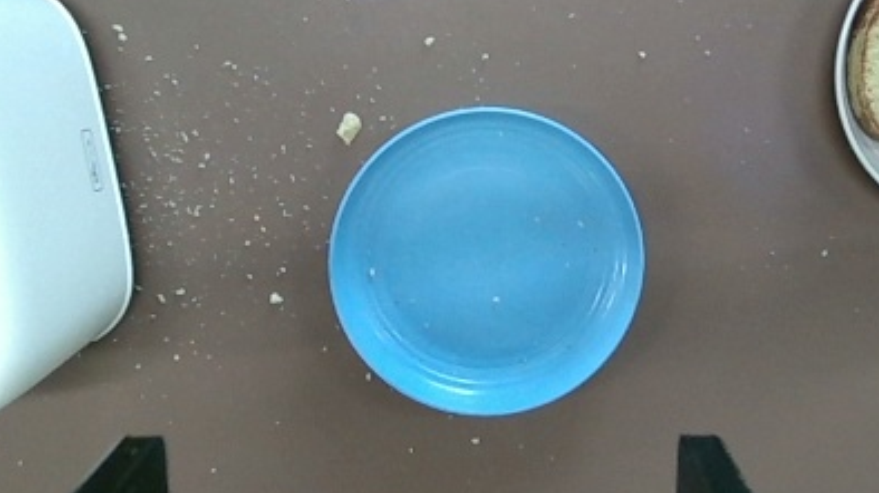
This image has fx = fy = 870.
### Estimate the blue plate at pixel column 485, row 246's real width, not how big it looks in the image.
7.7in

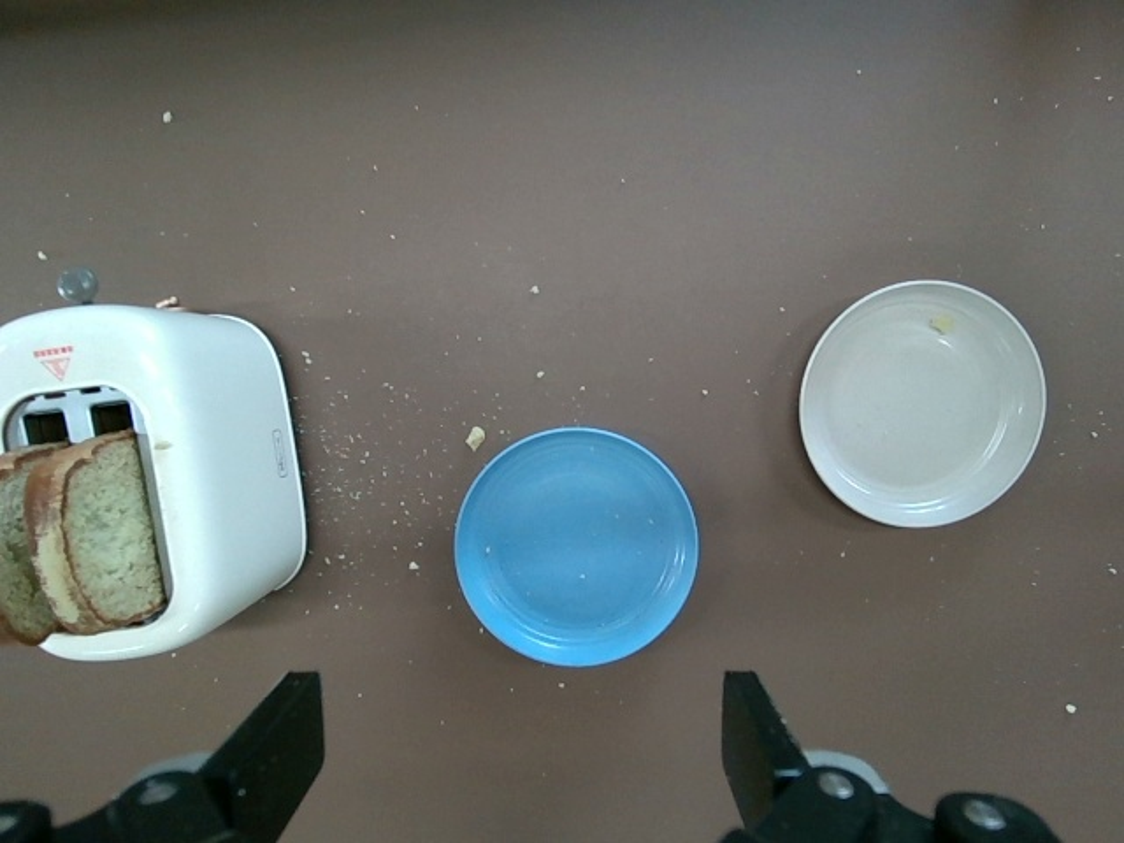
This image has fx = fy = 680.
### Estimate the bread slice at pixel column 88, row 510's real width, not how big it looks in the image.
2.8in

